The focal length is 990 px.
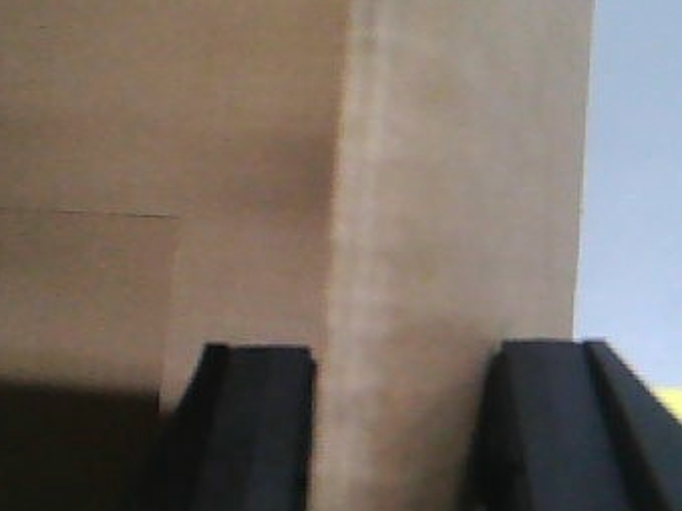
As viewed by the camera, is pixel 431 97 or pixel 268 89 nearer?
pixel 431 97

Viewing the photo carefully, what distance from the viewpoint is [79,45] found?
37.4cm

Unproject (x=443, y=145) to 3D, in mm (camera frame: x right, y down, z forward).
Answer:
(9, -10, 86)

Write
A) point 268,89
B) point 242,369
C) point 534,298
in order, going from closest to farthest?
point 242,369 → point 534,298 → point 268,89

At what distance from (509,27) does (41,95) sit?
30.4 cm

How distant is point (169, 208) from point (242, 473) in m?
0.26

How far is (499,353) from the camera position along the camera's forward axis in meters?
0.10

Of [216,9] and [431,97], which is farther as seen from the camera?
[216,9]

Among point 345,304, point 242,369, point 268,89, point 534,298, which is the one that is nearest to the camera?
point 345,304

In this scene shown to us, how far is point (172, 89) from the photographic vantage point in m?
0.35

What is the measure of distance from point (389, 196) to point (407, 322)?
0.034ft

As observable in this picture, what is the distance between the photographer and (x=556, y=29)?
0.448 feet

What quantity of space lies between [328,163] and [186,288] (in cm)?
6.2

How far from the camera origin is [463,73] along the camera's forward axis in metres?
0.09

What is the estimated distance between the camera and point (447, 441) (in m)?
0.09

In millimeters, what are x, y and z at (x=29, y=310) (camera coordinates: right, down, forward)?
(-112, 19, 374)

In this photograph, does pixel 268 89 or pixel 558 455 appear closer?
pixel 558 455

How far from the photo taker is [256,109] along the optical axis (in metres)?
0.34

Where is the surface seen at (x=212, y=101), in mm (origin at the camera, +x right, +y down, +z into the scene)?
(-44, -53, 340)

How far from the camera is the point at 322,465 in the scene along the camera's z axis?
3.04 inches

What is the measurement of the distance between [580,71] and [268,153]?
180 mm

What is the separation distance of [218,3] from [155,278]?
0.321ft

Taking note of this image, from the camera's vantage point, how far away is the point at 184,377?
12.80 inches
